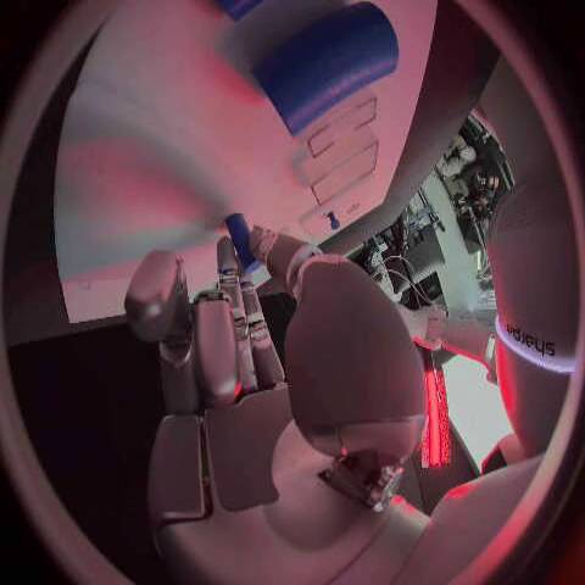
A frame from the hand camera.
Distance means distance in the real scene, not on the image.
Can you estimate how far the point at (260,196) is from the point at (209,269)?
11.5 cm
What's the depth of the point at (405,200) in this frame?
38.0 cm
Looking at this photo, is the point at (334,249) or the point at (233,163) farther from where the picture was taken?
the point at (334,249)
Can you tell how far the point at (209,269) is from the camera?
20.5 cm
